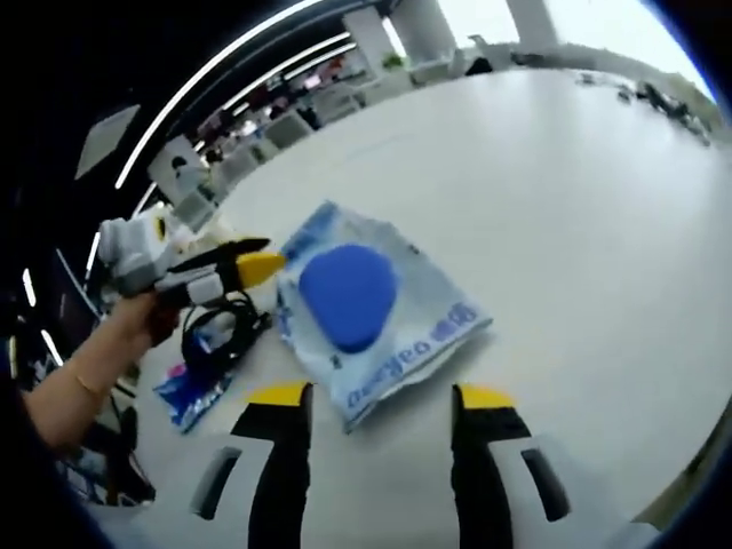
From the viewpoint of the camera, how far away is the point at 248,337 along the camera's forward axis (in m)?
0.204

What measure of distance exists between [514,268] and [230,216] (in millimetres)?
696

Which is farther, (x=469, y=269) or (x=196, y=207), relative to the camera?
(x=196, y=207)

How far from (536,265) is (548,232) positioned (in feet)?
0.124

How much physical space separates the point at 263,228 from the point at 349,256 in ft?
0.853

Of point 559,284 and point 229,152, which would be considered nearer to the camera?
point 559,284

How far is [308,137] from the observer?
0.831 m

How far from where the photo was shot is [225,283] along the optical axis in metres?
0.181

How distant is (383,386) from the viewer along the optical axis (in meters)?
0.115

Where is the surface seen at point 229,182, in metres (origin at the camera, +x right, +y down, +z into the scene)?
(-1.777, -1.155, 2.348)

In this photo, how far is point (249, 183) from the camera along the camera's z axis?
30.38 inches

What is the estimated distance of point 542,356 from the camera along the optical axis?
4.38 inches

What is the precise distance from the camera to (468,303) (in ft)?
0.450

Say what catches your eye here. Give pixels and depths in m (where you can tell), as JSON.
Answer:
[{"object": "cable", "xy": [217, 331]}, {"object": "small blue wrapper", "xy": [190, 386], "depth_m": 0.202}]

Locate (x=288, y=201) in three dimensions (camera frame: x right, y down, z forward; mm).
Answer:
(-165, -143, 414)

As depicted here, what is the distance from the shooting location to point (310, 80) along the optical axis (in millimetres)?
3892

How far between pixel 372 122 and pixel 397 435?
691mm

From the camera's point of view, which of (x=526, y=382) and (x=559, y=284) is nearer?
(x=526, y=382)
